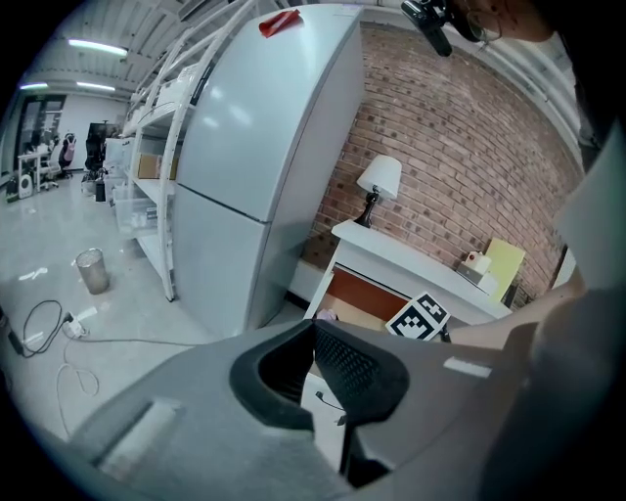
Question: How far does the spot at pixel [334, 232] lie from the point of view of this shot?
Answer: That's 12.9 inches.

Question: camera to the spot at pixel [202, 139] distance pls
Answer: Maybe 14.4 inches.

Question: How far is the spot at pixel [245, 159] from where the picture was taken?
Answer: That's 13.2 inches.

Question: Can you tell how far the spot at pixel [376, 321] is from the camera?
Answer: The camera is 17.7 inches from the spot at pixel [376, 321].

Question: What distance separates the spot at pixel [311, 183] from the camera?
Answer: Roughly 22.2 inches.

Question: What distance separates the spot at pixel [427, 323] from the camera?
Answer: Estimated at 7.2 inches.

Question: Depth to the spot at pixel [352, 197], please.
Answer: Approximately 33.3 inches.

